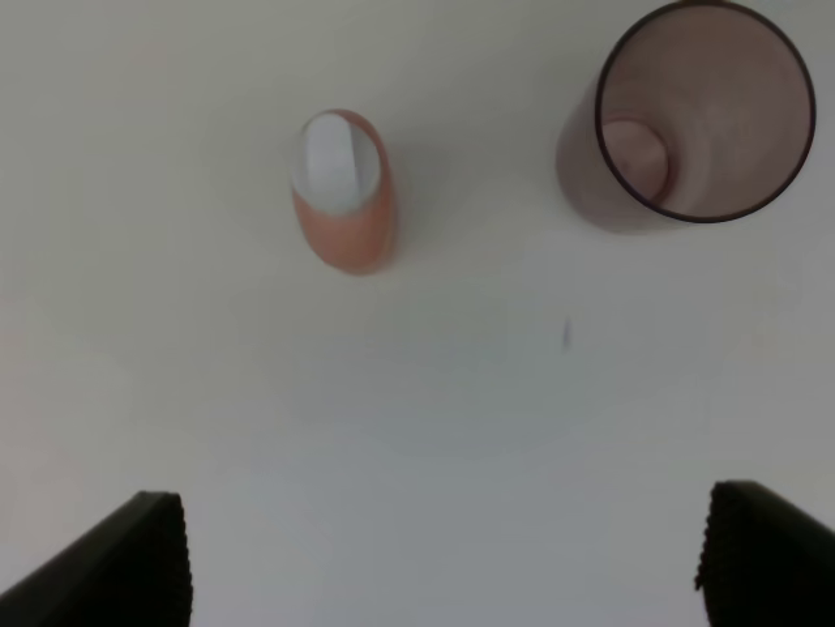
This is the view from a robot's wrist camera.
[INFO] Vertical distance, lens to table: 350 mm
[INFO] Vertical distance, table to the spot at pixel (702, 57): 76 mm
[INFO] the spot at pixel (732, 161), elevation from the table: 57 mm
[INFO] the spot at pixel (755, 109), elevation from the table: 76 mm
